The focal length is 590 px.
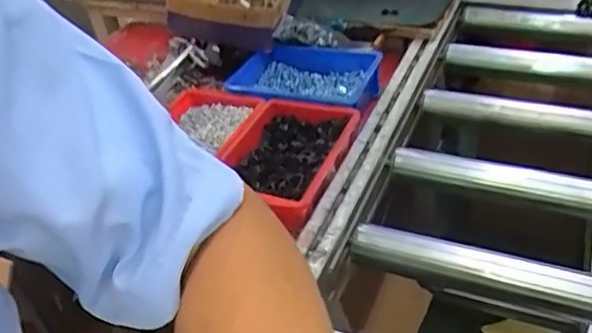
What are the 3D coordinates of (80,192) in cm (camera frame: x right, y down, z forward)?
(-9.2, 1.1, 25.4)

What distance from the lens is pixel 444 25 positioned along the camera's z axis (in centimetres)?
87.5

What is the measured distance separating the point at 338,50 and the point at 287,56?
0.289 ft

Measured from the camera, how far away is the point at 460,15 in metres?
1.16

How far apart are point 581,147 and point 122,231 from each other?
28.57 inches

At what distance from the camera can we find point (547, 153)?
2.812 feet

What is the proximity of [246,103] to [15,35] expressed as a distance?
0.58 m

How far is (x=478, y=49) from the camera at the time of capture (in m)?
0.96

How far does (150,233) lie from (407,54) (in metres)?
0.76

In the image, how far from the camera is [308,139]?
2.513ft

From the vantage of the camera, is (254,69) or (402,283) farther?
(402,283)

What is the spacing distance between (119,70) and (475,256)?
449mm

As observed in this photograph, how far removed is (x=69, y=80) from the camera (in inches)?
10.67

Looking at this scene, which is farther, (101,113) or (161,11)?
(161,11)

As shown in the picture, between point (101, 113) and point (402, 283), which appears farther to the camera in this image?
point (402, 283)

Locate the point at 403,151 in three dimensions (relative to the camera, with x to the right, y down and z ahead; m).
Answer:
(0.140, -0.020, 0.771)

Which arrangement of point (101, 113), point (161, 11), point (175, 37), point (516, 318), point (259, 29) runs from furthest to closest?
1. point (516, 318)
2. point (161, 11)
3. point (175, 37)
4. point (259, 29)
5. point (101, 113)

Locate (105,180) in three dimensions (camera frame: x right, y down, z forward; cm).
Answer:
(-8.3, 0.6, 25.9)

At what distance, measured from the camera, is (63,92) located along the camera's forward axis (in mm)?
265

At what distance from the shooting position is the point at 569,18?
1.04 m

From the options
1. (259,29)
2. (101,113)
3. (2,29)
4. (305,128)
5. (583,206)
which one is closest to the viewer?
(2,29)

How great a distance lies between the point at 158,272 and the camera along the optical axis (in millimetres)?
286

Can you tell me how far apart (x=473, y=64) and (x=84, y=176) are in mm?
854
